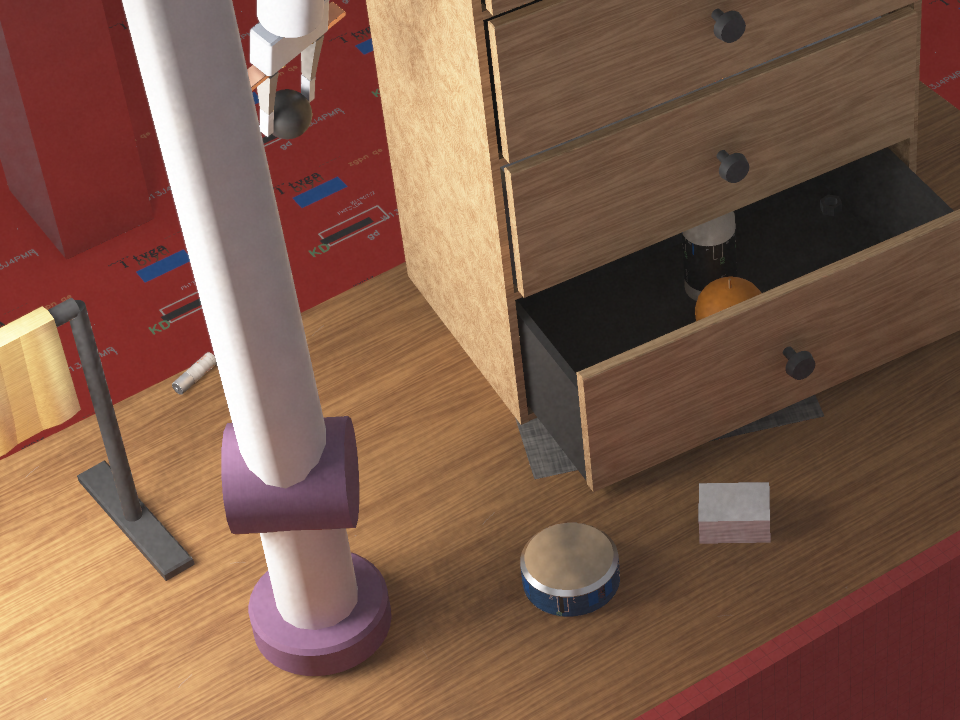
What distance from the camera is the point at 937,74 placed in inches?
155.64

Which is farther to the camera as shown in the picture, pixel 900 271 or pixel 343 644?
pixel 900 271

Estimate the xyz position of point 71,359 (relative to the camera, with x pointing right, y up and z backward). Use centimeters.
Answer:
(-58.7, 0.1, -367.2)

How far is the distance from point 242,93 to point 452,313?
714 mm

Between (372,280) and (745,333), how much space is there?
44.6 cm

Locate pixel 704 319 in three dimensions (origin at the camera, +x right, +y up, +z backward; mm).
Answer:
(196, 35, -2228)

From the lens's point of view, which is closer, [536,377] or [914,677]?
[914,677]

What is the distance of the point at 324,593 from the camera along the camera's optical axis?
7.021 feet

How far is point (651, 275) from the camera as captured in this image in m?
2.483

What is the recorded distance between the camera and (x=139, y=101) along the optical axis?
4.093 metres

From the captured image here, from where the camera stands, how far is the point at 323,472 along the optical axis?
6.690 feet

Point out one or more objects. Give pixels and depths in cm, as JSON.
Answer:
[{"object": "battery", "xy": [194, 373], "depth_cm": 244.2}, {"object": "can", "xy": [570, 569], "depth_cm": 219.0}]

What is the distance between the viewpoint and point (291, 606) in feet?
7.067

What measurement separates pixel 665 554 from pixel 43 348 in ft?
1.861

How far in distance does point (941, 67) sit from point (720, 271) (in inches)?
65.46

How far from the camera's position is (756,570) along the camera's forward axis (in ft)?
7.270

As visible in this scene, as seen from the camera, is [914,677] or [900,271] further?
[900,271]

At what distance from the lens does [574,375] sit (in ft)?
7.321
